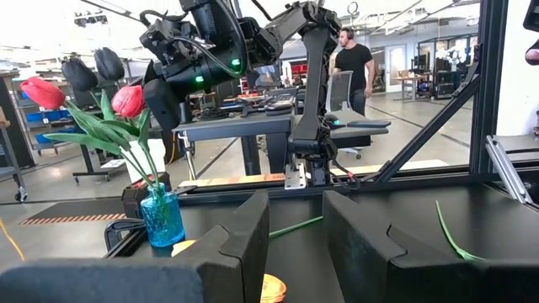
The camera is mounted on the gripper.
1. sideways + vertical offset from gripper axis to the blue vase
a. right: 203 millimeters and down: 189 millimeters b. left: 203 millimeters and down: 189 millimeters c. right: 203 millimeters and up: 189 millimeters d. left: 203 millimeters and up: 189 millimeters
b.
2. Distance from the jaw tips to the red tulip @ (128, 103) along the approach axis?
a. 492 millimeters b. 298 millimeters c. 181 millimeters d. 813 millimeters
b.
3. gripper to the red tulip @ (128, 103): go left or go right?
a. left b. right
a.
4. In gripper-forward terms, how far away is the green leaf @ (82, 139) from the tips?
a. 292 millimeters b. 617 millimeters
a.
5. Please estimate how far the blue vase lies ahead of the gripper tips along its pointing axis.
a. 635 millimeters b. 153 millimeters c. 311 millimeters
c.
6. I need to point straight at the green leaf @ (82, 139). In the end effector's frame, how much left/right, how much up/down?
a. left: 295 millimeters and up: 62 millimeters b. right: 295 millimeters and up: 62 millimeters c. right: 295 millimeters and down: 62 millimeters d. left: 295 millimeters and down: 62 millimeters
d.
